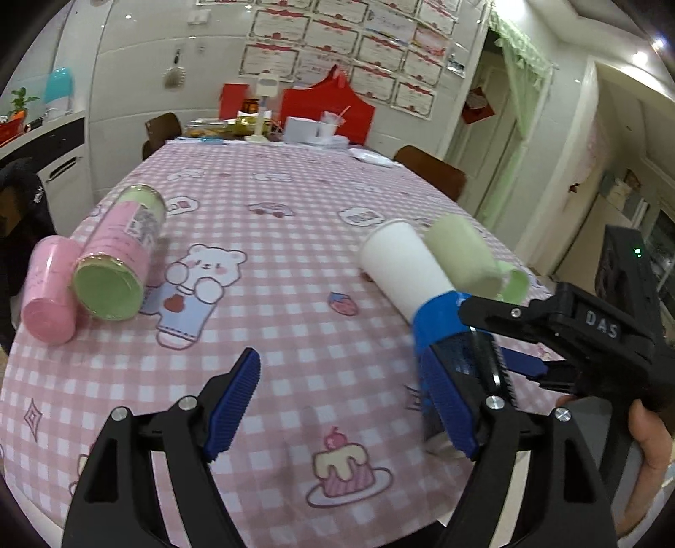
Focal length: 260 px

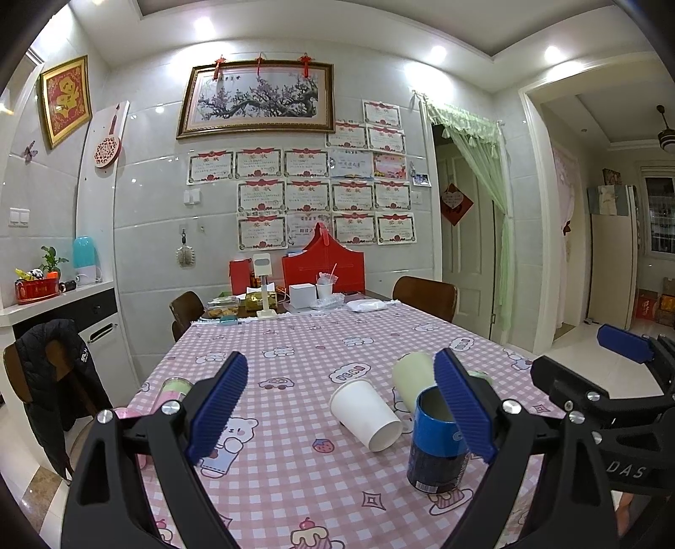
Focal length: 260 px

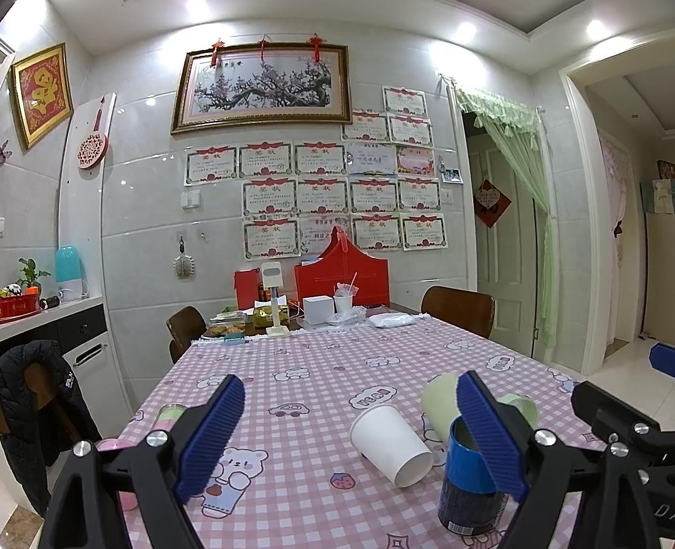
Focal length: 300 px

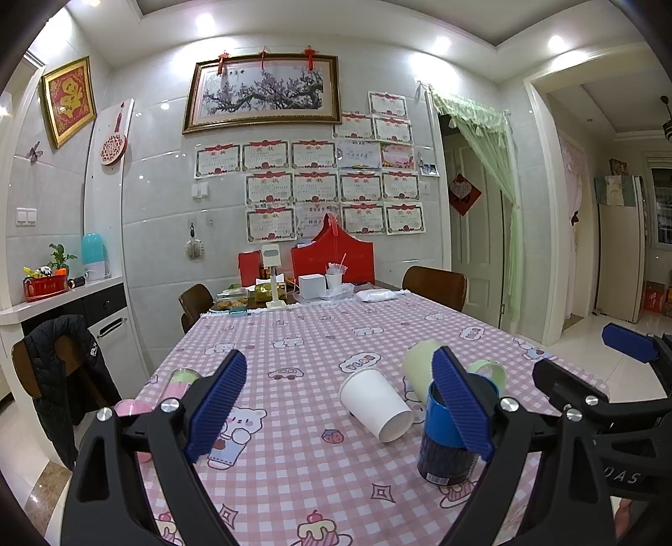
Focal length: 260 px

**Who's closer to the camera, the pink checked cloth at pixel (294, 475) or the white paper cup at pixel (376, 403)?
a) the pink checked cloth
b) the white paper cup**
a

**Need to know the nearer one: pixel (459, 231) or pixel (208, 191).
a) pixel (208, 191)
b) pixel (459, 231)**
a

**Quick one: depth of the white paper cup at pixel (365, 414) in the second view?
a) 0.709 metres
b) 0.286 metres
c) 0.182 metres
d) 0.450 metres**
b

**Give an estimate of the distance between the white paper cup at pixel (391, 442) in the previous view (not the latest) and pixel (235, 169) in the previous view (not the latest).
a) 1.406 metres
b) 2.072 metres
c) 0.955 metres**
a

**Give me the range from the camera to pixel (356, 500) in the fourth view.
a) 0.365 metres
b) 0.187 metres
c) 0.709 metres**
b

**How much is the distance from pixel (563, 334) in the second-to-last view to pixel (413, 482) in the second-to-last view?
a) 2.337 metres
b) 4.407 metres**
a

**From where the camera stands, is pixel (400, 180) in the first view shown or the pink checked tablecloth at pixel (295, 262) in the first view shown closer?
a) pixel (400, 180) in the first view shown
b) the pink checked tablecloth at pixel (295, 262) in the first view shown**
b

